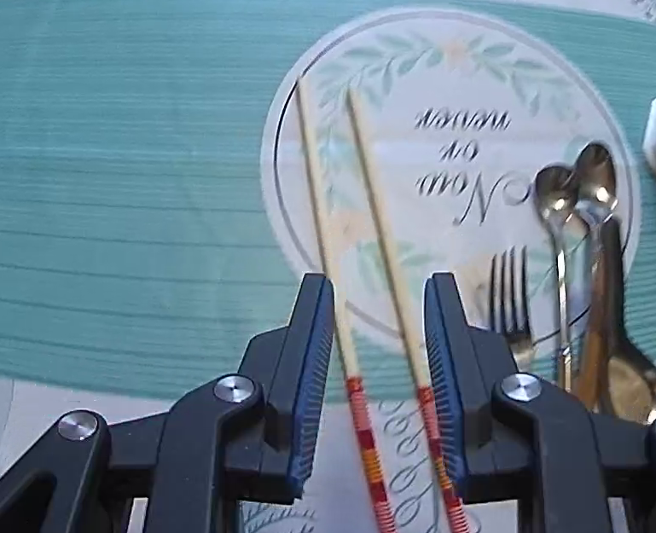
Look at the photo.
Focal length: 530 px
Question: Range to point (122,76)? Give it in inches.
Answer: 9

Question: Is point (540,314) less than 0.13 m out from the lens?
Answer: No.

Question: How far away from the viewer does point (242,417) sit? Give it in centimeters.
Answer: 8

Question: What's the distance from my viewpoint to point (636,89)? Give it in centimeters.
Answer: 26

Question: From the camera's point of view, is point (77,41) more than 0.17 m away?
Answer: Yes.

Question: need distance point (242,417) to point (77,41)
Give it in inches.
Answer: 10

